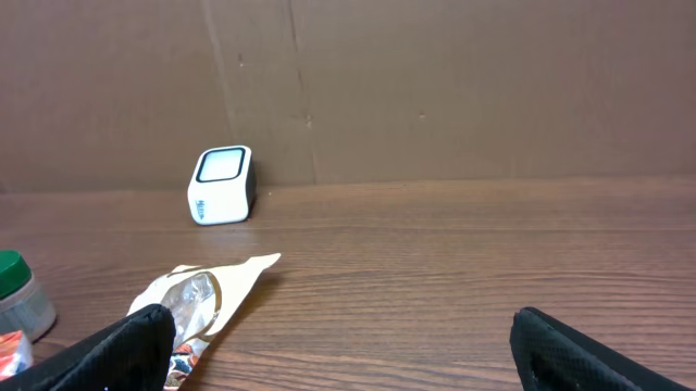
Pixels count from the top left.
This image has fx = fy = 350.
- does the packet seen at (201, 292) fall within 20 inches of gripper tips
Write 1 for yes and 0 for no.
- 1
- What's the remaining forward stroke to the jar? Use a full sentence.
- Ignoring sideways offset, the jar is ahead of the fingertips along the tool axis by 7.4 inches.
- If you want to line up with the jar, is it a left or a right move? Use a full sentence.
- With respect to the fingers, the jar is located on the left.
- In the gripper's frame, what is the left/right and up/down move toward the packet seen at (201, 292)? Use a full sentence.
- To center the packet seen at (201, 292) on the tool axis, the gripper moves 5.5 inches to the left and 6.1 inches down.
